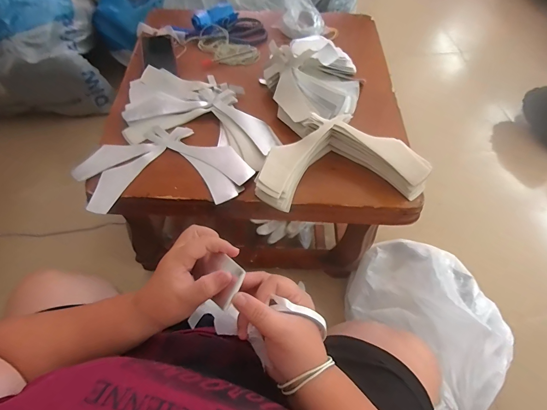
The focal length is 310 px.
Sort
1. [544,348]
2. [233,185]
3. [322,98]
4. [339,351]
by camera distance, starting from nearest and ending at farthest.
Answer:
[339,351] → [233,185] → [322,98] → [544,348]

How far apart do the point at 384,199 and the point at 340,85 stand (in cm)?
26.8

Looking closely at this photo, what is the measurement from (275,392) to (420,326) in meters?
0.534

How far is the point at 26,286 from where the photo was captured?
48.9 cm

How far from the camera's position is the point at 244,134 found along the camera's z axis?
0.628 m

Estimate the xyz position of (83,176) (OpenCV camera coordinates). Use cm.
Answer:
(-33.7, -5.1, 53.5)

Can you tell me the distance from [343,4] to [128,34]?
887 mm

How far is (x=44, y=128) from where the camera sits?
1.111 m

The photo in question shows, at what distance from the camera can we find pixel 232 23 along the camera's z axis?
81.7 cm

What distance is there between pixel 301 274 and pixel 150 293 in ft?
2.041

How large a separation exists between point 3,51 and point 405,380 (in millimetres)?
1299

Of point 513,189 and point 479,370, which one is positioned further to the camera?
point 513,189

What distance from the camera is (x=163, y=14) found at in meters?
0.874

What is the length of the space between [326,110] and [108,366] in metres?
0.570

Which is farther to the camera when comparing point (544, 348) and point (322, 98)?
point (544, 348)

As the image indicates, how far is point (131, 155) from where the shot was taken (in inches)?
23.10

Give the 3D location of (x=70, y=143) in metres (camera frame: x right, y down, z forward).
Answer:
(-0.772, -0.234, 1.148)

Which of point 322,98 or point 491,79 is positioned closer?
point 322,98

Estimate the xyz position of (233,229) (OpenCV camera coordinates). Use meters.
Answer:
(-0.116, 0.070, 0.893)

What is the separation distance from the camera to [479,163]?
4.371 feet

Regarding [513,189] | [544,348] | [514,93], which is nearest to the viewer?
[544,348]

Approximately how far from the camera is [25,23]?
98.2cm

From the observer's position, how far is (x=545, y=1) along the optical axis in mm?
1770
